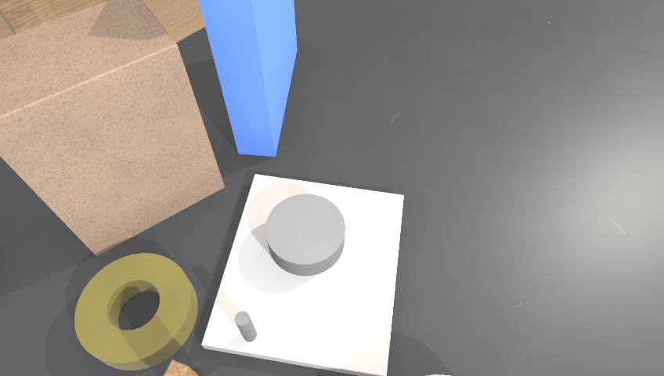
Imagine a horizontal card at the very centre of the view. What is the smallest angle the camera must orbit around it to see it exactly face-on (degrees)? 33 deg
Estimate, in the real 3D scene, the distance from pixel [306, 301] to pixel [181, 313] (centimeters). 7.7cm
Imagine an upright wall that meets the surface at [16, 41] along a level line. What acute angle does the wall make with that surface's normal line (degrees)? 0 deg
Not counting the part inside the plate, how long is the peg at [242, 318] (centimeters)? 3.2cm
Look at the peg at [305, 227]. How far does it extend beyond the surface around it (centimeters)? 1.9cm
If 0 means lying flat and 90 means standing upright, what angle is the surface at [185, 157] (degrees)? 90 deg
